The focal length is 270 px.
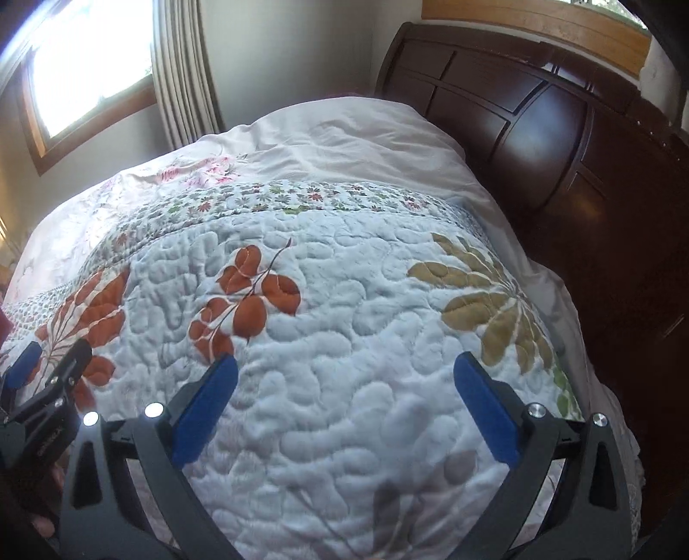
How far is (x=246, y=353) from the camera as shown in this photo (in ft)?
0.434

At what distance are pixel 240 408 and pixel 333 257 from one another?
107 millimetres

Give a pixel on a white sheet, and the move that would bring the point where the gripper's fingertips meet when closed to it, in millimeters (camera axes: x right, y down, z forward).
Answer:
(345, 129), offset (-3, -418, 454)

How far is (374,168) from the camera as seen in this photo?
0.493 m

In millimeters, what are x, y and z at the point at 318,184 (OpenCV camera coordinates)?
(-26, -92, 235)

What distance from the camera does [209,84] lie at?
1007mm

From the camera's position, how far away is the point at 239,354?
0.132 metres

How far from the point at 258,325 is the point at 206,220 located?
10.6 centimetres

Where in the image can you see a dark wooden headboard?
[560,142]

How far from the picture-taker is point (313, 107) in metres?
0.682

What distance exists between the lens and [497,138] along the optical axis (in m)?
0.490

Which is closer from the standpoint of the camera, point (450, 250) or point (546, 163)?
point (450, 250)

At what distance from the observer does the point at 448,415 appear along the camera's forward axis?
0.373ft

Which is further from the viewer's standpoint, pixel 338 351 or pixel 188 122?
pixel 188 122

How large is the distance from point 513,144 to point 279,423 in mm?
657

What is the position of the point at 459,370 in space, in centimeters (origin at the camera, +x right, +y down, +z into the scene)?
(4.8, 3.7, 10.0)

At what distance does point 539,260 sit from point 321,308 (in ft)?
1.644

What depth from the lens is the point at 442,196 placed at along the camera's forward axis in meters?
0.434

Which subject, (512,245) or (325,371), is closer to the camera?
(325,371)

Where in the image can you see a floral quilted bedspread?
[353, 310]
